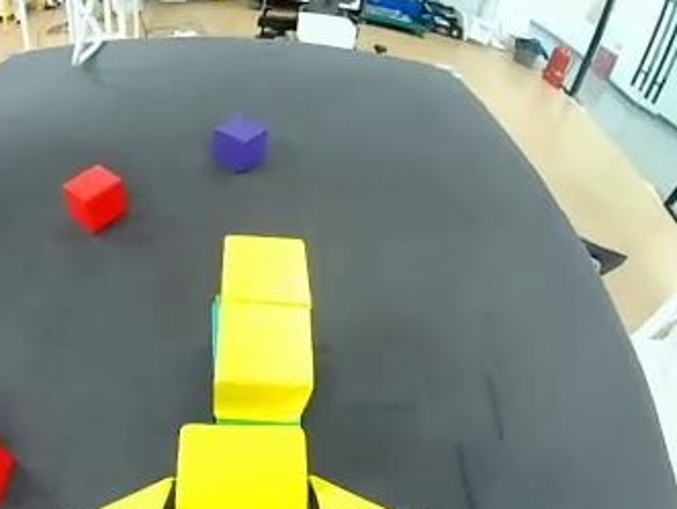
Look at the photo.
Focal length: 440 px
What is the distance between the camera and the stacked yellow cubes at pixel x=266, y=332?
About 0.130 meters.
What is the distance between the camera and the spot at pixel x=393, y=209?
About 0.332 meters.
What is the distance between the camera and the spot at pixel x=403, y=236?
About 0.313 meters.
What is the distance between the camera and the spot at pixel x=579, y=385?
About 0.257 meters.
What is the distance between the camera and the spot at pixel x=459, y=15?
About 3.607 meters.
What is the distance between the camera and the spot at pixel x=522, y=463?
About 0.209 meters.
